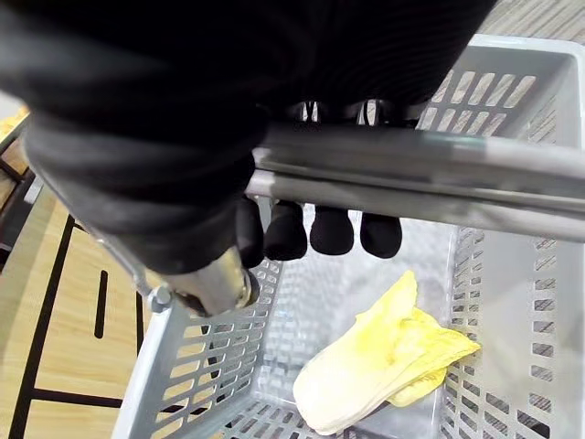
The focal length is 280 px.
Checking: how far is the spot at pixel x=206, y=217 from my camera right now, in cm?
5.9 cm

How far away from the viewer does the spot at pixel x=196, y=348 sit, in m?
0.253 m

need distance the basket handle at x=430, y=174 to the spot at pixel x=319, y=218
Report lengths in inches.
1.7 in

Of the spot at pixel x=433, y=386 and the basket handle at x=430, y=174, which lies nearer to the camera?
the basket handle at x=430, y=174

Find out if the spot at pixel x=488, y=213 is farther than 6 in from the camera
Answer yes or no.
no

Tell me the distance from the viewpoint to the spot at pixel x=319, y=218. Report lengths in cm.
11.5 cm

